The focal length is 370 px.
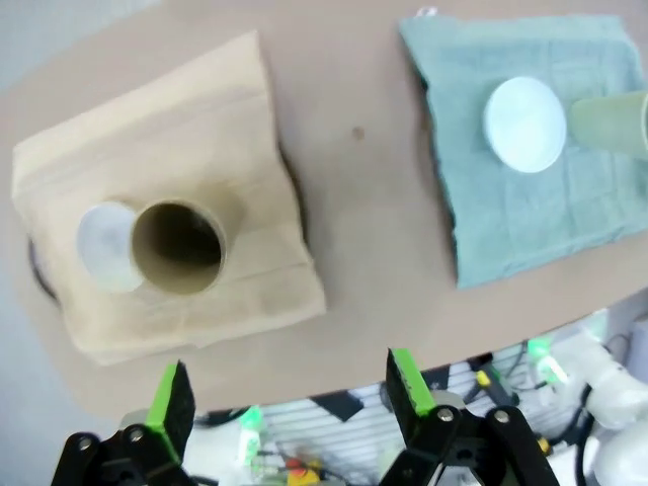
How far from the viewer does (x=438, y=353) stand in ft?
1.690

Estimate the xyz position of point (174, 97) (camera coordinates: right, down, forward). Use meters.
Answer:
(-0.169, -0.182, 0.391)

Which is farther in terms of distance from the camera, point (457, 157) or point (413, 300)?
point (413, 300)

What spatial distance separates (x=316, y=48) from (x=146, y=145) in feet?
0.778

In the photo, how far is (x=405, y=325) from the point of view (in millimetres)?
499

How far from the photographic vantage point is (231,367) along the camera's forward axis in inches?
20.36

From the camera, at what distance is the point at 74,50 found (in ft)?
1.218

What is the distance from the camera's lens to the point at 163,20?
0.369 meters

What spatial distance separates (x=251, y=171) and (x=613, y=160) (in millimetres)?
531

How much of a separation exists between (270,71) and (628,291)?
2.277 ft

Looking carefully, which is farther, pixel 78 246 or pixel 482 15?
pixel 78 246

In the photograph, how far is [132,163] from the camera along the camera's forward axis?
415 mm

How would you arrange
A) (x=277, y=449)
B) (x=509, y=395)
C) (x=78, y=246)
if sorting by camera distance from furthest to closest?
(x=277, y=449), (x=509, y=395), (x=78, y=246)

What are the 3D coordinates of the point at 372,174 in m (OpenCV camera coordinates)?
(0.068, -0.092, 0.435)

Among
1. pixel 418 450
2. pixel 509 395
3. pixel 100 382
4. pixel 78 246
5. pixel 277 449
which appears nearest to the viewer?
pixel 418 450

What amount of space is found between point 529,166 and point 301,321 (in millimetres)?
353

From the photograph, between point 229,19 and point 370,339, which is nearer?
point 229,19

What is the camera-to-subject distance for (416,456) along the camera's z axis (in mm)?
81

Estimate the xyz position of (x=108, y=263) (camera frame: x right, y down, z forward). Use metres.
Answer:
(-0.279, 0.018, 0.441)

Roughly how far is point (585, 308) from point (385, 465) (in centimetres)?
54.3

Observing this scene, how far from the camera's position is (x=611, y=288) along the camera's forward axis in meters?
0.493

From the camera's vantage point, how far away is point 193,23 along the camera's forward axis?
14.69 inches

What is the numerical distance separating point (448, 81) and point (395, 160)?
11.7cm
